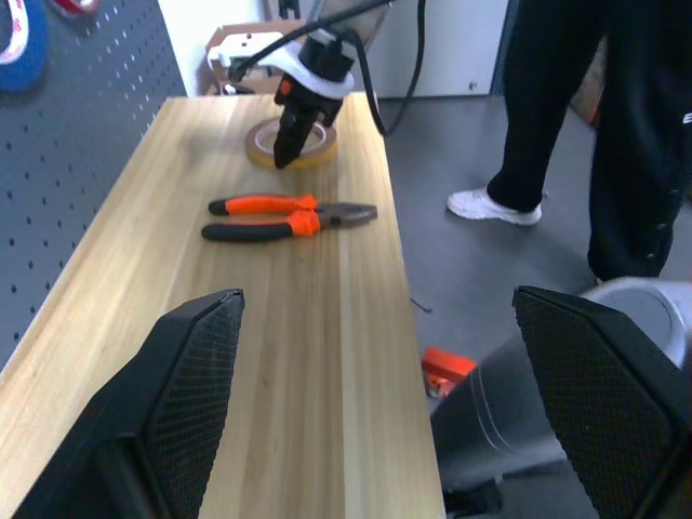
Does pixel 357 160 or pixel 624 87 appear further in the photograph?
pixel 624 87

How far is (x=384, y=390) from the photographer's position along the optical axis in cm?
27.4

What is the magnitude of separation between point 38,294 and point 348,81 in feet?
1.003

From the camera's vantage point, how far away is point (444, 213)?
141.5 cm

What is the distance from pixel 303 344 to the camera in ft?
0.980

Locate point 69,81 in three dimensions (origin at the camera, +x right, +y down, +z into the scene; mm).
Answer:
(-239, -156, 364)

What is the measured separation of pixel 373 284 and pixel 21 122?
285 millimetres

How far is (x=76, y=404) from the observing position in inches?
10.55

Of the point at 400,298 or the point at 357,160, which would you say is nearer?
the point at 400,298

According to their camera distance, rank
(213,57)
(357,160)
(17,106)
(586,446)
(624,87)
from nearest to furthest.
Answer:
(586,446) → (17,106) → (357,160) → (624,87) → (213,57)

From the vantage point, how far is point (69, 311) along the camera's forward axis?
319mm

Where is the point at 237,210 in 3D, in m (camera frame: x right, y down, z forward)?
(-0.101, -0.048, 0.396)

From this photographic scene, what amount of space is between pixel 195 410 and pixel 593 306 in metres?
0.075

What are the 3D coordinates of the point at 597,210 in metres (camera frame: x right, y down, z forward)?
(0.595, -0.122, 1.002)

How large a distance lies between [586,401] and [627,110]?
0.967m

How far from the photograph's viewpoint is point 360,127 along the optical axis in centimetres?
51.1

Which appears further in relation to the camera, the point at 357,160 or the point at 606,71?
the point at 606,71

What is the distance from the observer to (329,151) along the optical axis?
1.519ft

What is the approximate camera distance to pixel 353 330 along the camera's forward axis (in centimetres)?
30.7

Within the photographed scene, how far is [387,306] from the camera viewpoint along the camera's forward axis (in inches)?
12.61

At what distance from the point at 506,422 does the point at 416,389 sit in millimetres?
109

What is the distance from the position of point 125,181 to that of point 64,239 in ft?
0.357

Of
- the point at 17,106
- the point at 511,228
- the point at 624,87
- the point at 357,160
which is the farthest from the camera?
the point at 511,228
